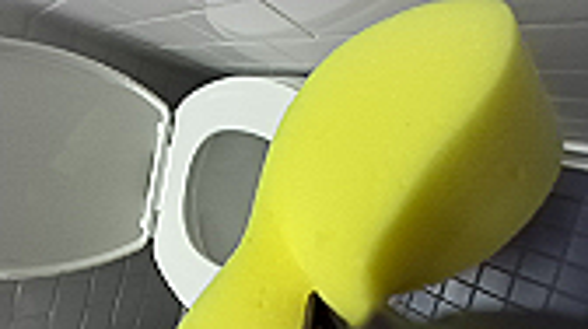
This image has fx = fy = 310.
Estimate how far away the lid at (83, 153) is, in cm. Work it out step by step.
Actual size ≈ 34.9 cm
Opposite edges: (83, 267), (84, 61)
Size in pixels = √((84 - 83)² + (267 - 61)²) = 206 px
Depth = focal length × actual size / size in pixels = 310 × 34.9 / 206 = 52.5 cm
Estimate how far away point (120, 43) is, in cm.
61.6
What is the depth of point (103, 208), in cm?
54.6
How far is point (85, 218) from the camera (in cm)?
52.9
